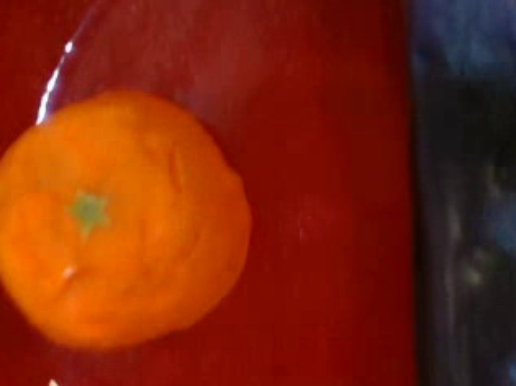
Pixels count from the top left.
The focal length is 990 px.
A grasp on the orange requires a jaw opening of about 6.3 centimetres.
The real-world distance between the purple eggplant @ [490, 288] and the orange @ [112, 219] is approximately 8.9 centimetres.
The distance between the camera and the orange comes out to 22.3 centimetres.
